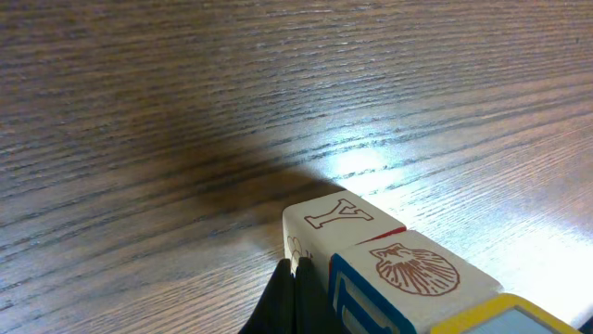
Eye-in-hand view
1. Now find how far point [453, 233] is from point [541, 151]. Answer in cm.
approximately 8.4 cm
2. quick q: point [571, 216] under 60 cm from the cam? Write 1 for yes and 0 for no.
1
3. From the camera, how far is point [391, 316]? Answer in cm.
approximately 6.7 cm
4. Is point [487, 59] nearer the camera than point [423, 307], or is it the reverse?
point [423, 307]
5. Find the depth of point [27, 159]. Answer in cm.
approximately 7.0 cm
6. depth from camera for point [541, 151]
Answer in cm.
approximately 18.7 cm
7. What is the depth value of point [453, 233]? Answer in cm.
approximately 16.7 cm
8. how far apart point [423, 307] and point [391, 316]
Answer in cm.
approximately 0.7 cm
